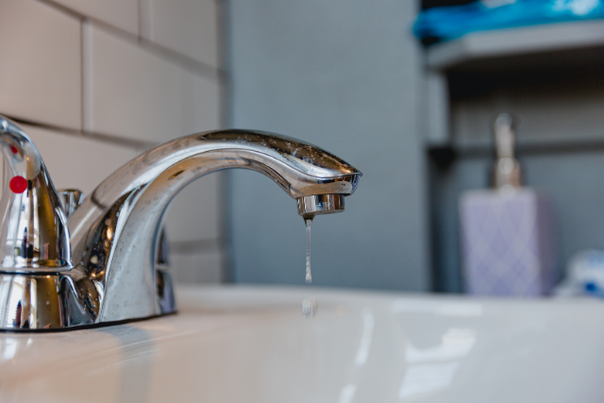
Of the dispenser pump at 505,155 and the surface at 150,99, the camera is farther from the dispenser pump at 505,155.
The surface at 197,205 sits 25 inches from the camera.
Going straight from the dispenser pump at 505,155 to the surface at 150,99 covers 11 inches.
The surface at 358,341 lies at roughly 19 inches from the camera.
